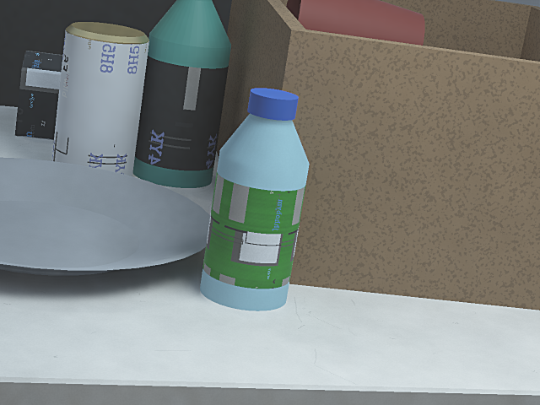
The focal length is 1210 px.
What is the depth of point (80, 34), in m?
0.934
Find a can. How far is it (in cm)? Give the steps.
Pixel: (100, 96)
Edge pixels: (91, 166), (108, 24)
Apparent span = √((108 - 91)² + (166 - 24)²) = 143 px
Real span ≈ 11.5 cm
Depth = focal length · real span / apparent span = 1210 · 11.5 / 143 = 97.3 cm
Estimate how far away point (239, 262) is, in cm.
75.1
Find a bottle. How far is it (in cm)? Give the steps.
Pixel: (256, 207)
Edge pixels: (240, 309), (275, 89)
Apparent span = √((275 - 240)² + (309 - 89)²) = 223 px
Real span ≈ 13.9 cm
Depth = focal length · real span / apparent span = 1210 · 13.9 / 223 = 75.4 cm
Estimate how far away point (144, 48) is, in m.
0.952
